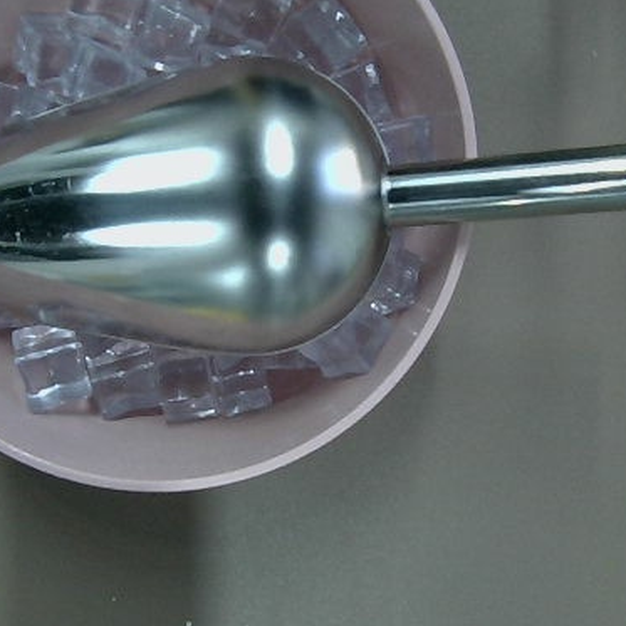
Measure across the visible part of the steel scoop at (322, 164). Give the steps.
Physical size ≈ 7.3 cm
Opposite edges: (294, 66), (360, 297)
Size in the image = √((360 - 294)² + (297 - 66)²) = 240 px
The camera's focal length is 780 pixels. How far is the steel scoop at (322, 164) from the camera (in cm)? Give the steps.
Depth = focal length × physical size / size in the image = 780 × 7.3 / 240 = 23.7 cm
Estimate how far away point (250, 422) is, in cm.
28.7
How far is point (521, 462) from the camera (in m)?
0.342
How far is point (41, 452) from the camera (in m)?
0.249
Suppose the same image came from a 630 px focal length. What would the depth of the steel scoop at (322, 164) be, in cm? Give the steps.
Depth = focal length × physical size / size in the image = 630 × 7.3 / 240 = 19.2 cm
